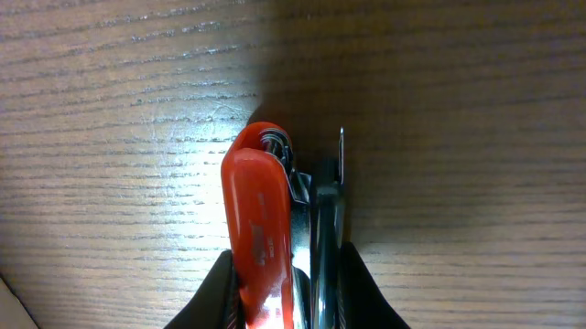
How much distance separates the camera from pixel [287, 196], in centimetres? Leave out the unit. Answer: 6.7
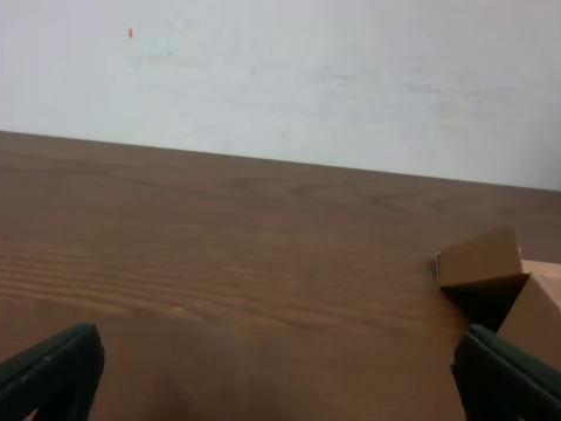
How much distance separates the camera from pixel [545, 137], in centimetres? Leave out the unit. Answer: 58.2
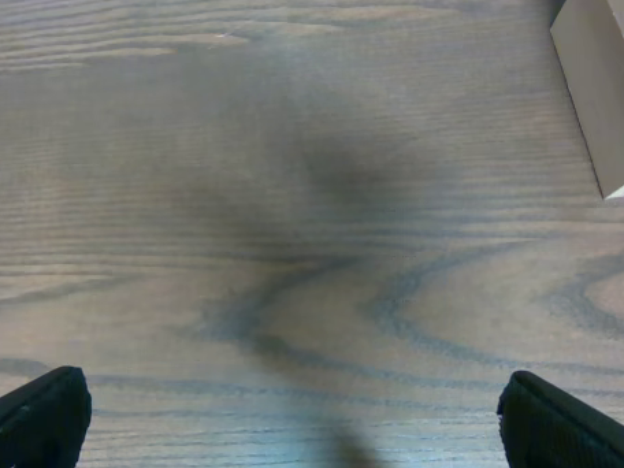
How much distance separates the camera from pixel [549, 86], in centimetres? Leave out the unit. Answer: 31.3
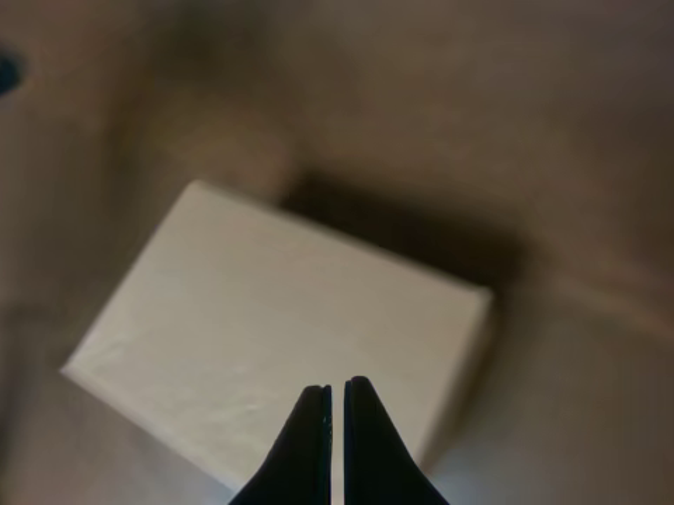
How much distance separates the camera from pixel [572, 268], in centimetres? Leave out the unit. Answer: 30.8
